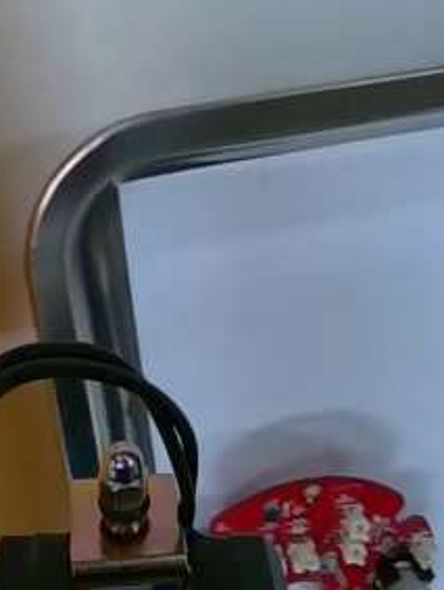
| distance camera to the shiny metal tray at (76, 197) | 207 millimeters |
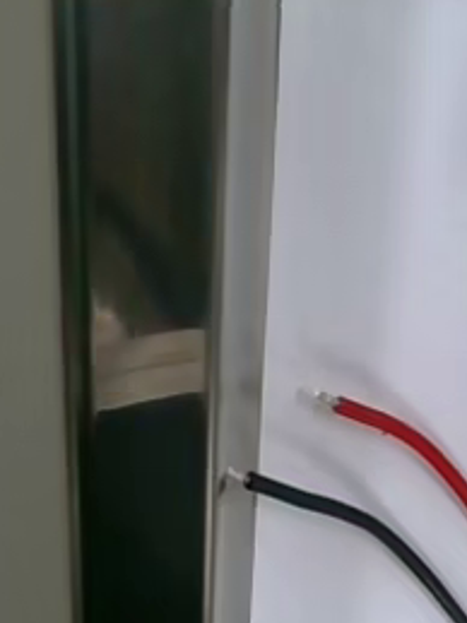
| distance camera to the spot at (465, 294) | 120 millimeters |
